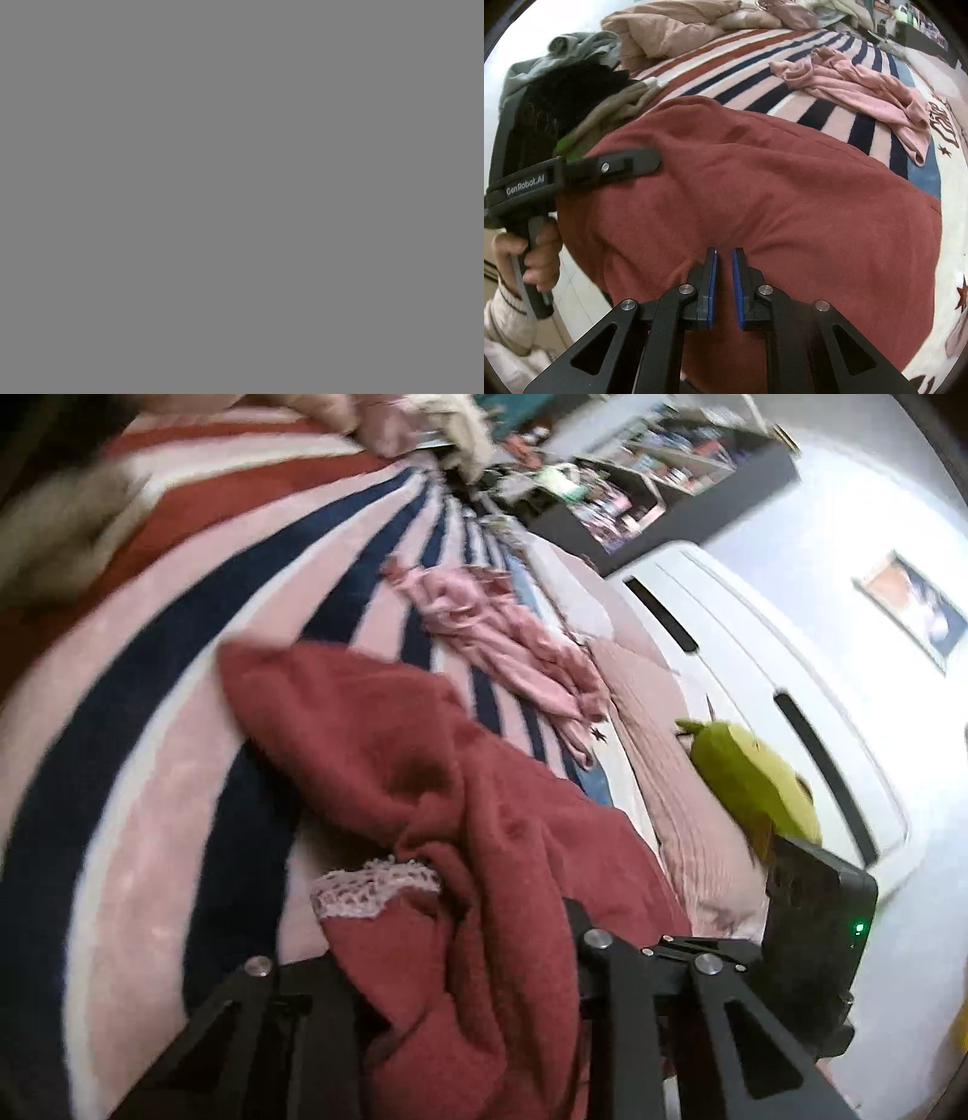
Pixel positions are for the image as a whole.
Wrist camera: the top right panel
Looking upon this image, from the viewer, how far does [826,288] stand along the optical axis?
9.0 centimetres

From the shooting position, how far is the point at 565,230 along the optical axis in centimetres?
11.9

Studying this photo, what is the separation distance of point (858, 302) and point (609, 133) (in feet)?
1.303

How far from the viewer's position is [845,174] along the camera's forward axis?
0.118m

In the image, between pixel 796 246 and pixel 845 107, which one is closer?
pixel 796 246

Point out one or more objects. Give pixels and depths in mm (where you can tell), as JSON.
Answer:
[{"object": "crumpled pink garment", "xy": [861, 88]}, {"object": "red garment", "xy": [756, 188], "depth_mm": 125}, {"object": "grey-green garment", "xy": [574, 45]}, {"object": "striped rug", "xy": [819, 114], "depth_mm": 200}]

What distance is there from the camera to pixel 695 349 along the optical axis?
0.084m

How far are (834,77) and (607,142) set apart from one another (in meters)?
0.326

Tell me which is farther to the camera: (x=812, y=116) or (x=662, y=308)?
(x=812, y=116)

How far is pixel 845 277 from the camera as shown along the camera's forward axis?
9.0 cm

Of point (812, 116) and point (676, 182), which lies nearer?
point (676, 182)

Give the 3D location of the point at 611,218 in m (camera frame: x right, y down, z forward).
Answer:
(-0.084, 0.009, 0.125)

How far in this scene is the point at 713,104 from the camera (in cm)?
17.0

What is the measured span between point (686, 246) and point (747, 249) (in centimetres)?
3.9

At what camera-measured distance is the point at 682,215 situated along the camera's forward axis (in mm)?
125

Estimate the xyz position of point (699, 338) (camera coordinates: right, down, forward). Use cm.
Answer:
(-1.3, 7.6, 8.7)

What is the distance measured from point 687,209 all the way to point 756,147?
0.075 metres

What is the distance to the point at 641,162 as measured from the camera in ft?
0.422
